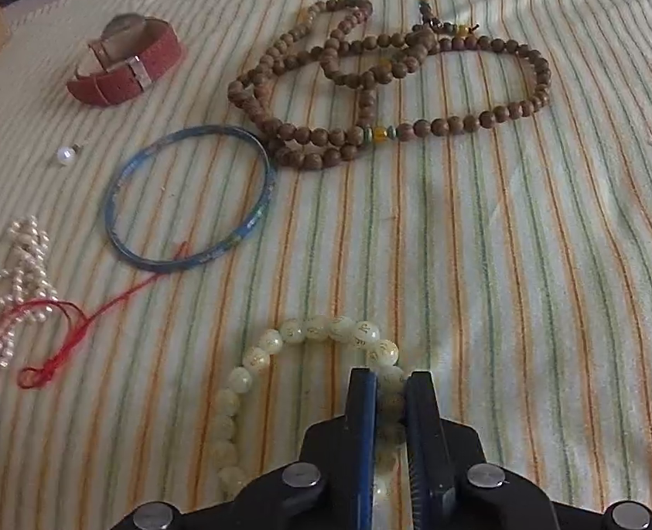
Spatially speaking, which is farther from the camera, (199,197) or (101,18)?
(101,18)

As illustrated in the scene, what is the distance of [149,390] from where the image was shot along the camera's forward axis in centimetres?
13.9

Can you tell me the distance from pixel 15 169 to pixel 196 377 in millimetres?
165

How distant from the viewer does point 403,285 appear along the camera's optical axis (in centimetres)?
14.5

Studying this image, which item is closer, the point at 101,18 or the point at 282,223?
the point at 282,223

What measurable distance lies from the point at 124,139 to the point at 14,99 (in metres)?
0.131

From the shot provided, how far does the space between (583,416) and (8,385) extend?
0.637ft

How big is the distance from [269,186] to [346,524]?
12.5cm

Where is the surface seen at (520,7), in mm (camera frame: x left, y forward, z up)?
(-103, 216, 141)

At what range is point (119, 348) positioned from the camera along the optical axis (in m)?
0.148

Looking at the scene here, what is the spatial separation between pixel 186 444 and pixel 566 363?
0.113 meters

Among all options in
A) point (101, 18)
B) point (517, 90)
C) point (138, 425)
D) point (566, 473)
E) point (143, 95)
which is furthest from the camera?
point (101, 18)

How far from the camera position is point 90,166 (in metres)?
0.196

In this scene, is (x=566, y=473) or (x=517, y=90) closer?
(x=566, y=473)

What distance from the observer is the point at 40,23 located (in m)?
0.313

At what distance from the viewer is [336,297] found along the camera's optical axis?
14.7cm

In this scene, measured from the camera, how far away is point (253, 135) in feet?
0.614

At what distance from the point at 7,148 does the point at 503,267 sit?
0.259 metres

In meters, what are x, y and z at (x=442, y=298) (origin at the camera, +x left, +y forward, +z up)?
(-0.035, 0.140, -0.010)

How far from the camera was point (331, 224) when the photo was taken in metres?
0.161

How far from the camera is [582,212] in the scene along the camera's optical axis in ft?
0.487

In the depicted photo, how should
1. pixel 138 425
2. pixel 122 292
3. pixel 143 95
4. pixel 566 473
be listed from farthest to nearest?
pixel 143 95, pixel 122 292, pixel 138 425, pixel 566 473

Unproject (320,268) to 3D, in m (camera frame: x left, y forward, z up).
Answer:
(0.002, 0.153, -0.001)
